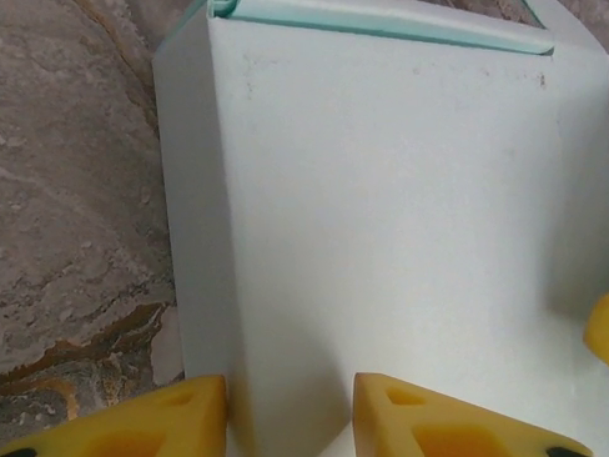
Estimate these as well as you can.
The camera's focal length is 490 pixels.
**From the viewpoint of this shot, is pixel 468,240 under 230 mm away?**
yes

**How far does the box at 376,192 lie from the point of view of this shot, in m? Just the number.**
0.10

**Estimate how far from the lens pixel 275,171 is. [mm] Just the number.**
89

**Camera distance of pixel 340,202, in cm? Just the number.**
10

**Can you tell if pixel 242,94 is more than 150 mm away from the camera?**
no

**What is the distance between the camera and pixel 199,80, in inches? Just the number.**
4

